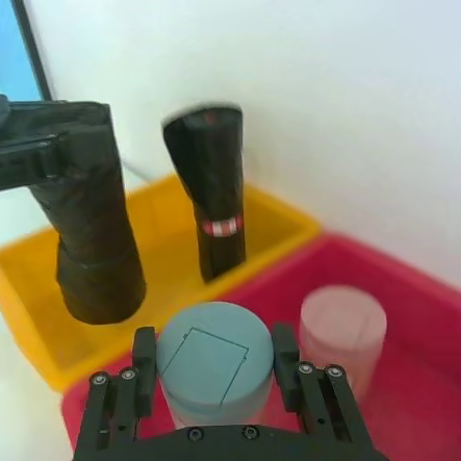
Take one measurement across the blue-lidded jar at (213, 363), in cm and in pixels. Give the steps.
Actual size ≈ 4.3 cm
Edge pixels: (157, 363), (273, 363)
Apparent size = 273 - 157 = 116 px
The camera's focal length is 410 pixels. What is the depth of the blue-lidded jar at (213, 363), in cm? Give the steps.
Distance = focal length × actual size / apparent size = 410 × 4.3 / 116 = 15.2 cm
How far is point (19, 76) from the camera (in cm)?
119.9
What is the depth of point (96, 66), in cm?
58.7
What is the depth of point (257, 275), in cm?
30.5
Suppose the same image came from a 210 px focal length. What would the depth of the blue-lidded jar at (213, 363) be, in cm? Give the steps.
Distance = focal length × actual size / apparent size = 210 × 4.3 / 116 = 7.8 cm
